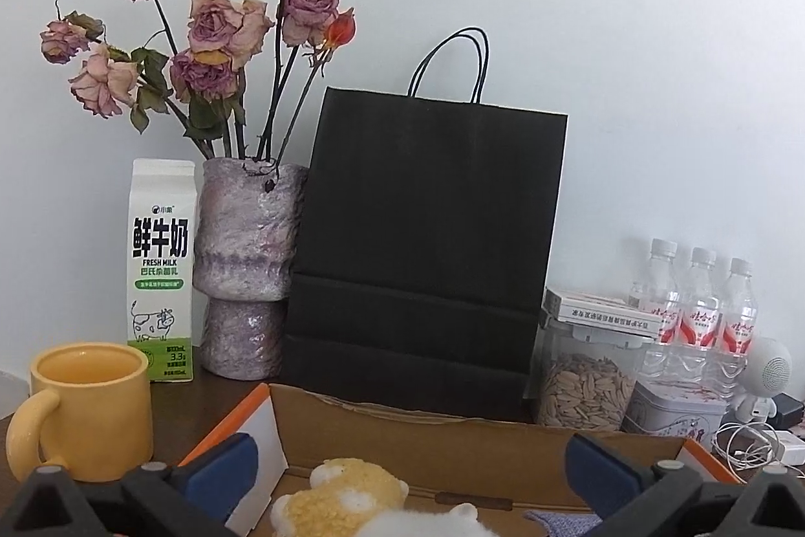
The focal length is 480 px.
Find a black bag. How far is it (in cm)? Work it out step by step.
Position in the image: (423, 240)
Edges: (306, 198), (551, 234)
Apparent size = sqrt((551 - 306)**2 + (234 - 198)**2) = 248 px
True size ~ 24.8 cm
Depth = focal length * true size / apparent size = 480 * 24.8 / 248 = 48.0 cm
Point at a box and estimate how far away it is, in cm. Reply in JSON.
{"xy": [672, 409], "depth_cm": 45.7}
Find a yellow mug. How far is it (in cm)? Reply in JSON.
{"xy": [86, 412], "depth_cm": 26.1}
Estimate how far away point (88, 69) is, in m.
0.334
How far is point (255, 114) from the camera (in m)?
0.519
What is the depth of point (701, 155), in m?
0.530
